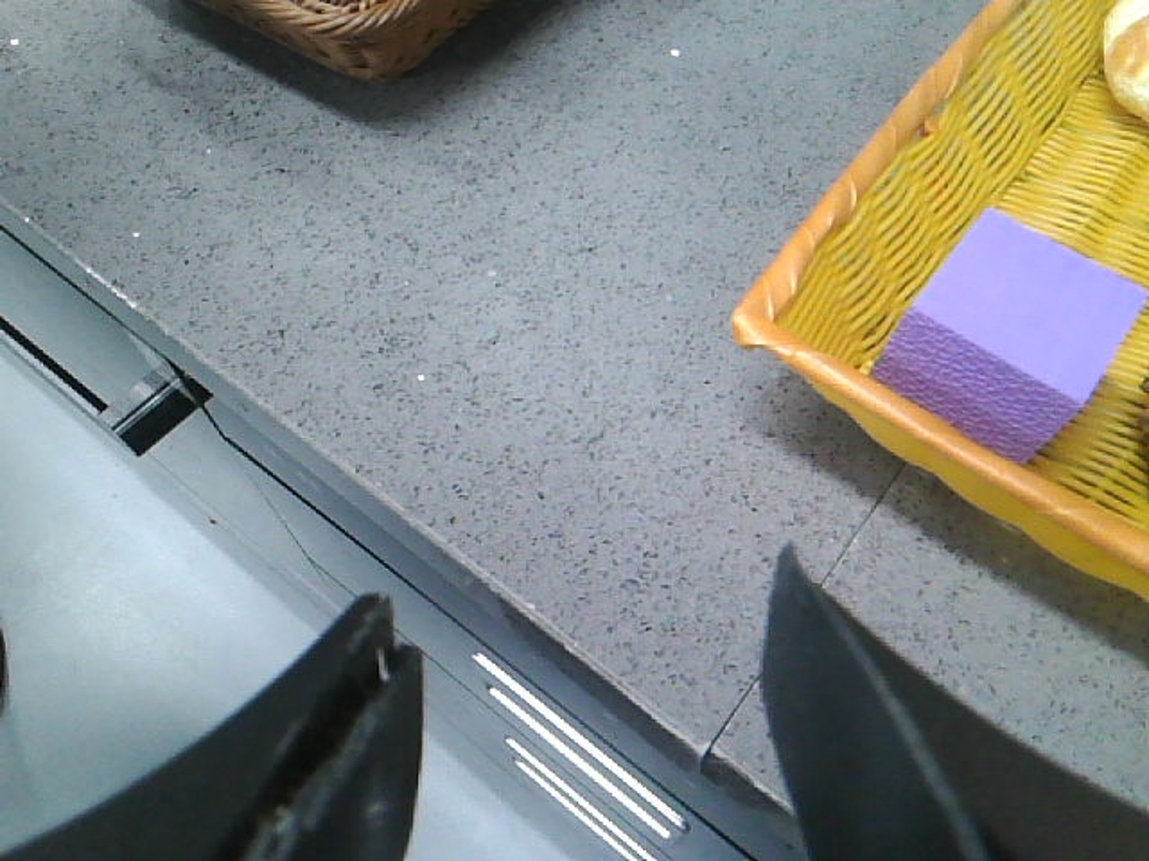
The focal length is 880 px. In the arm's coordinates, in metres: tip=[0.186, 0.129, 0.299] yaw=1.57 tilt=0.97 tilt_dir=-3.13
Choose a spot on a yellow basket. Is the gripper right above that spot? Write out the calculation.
Yellow basket: at (1015, 126)
Going straight down, the gripper lands: below the image
Error right in the image ≈ 0.195 m
Error up in the image ≈ 0.295 m
Image right, in the arm's axes = (cos(yaw), sin(yaw)) = (cos(1.57), sin(1.57)) = (0.001, 1.000)
Image up, in the arm's axes = (-sin(yaw), cos(yaw)) = (-1.000, 0.001)
Move = error right × image right + error up × image up = 0.195 × (0.001, 1.000) + 0.295 × (-1.000, 0.001) = (-0.295, 0.195) m
New position = tip + move = (0.186, 0.129) + (-0.295, 0.195) = (-0.109, 0.324) m
Distance to move = √((-0.295)² + 0.195²) = 0.354 m
Lined up (within 0.02 m)? 0.354 ≥ 0.02, so no
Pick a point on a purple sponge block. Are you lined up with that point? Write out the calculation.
Purple sponge block: at (1008, 341)
Going straight down, the gripper lands: below the image
Error right in the image ≈ 0.133 m
Error up in the image ≈ 0.138 m
Image right, in the arm's axes = (cos(yaw), sin(yaw)) = (cos(1.57), sin(1.57)) = (0.001, 1.000)
Image up, in the arm's axes = (-sin(yaw), cos(yaw)) = (-1.000, 0.001)
Move = error right × image right + error up × image up = 0.133 × (0.001, 1.000) + 0.138 × (-1.000, 0.001) = (-0.138, 0.133) m
New position = tip + move = (0.186, 0.129) + (-0.138, 0.133) = (0.048, 0.262) m
Distance to move = √((-0.138)² + 0.133²) = 0.192 m
Lined up (within 0.02 m)? 0.192 ≥ 0.02, so no
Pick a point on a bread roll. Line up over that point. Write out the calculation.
Bread roll: at (1126, 79)
Going straight down, the gripper lands: below the image
Error right in the image ≈ 0.248 m
Error up in the image ≈ 0.314 m
Image right, in the arm's axes = (cos(yaw), sin(yaw)) = (cos(1.57), sin(1.57)) = (0.001, 1.000)
Image up, in the arm's axes = (-sin(yaw), cos(yaw)) = (-1.000, 0.001)
Move = error right × image right + error up × image up = 0.248 × (0.001, 1.000) + 0.314 × (-1.000, 0.001) = (-0.314, 0.248) m
New position = tip + move = (0.186, 0.129) + (-0.314, 0.248) = (-0.128, 0.377) m
Distance to move = √((-0.314)² + 0.248²) = 0.400 m
Already lined up (within 0.02 m)? 0.400 ≥ 0.02, so no
